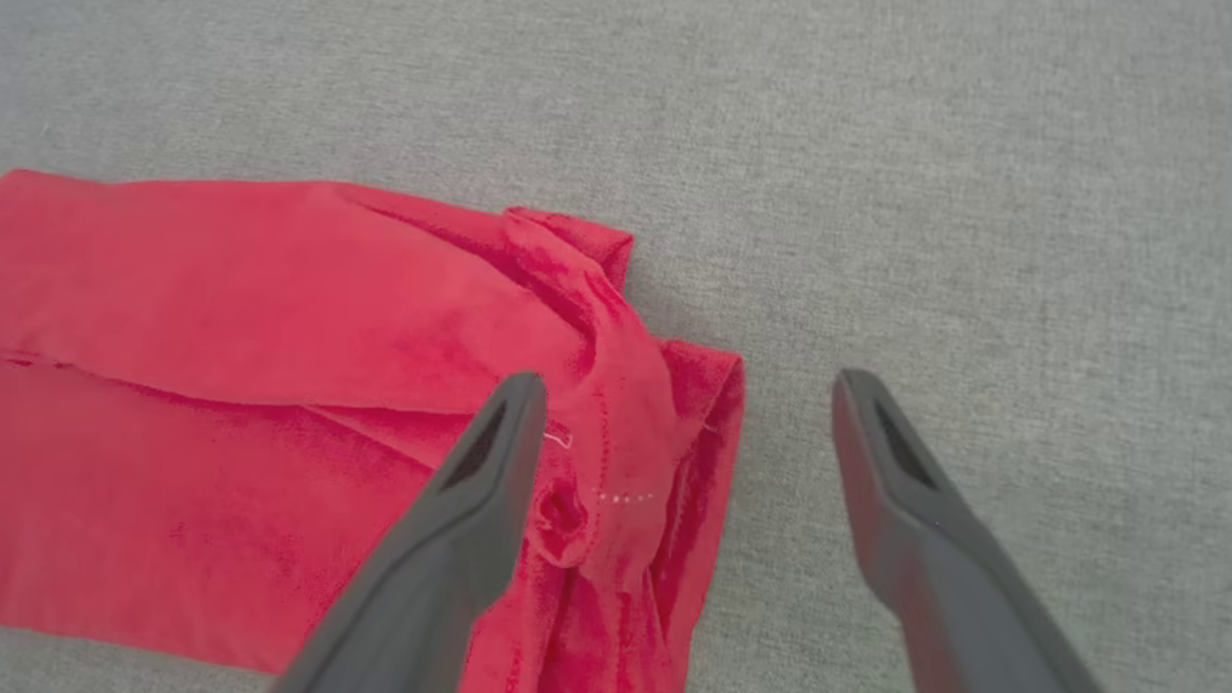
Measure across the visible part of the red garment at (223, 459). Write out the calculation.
Physical span: about 14.2 cm
Opposite edges: (187, 655), (274, 184)
Apparent span = sqrt((274 - 187)^2 + (655 - 184)^2) = 479 px
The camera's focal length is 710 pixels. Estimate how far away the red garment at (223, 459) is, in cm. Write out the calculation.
Depth = focal length * physical span / apparent span = 710 * 14.2 / 479 = 21.0 cm
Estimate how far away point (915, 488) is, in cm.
8.4
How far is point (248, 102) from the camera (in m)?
0.279
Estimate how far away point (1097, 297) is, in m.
0.198
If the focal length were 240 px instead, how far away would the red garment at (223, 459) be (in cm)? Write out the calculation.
Depth = focal length * physical span / apparent span = 240 * 14.2 / 479 = 7.1 cm
